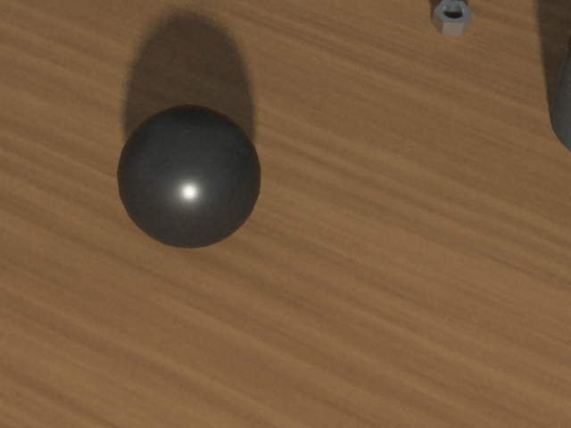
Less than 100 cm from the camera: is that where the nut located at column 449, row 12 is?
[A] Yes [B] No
A
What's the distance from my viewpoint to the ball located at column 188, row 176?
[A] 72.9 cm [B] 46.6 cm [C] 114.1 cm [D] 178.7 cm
B
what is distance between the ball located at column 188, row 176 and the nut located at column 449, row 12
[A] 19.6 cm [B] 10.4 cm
A
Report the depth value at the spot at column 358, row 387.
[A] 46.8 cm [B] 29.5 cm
A
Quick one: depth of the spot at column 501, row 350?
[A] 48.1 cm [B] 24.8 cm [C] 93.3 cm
A
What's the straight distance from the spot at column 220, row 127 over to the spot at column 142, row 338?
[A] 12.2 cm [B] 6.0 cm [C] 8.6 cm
C
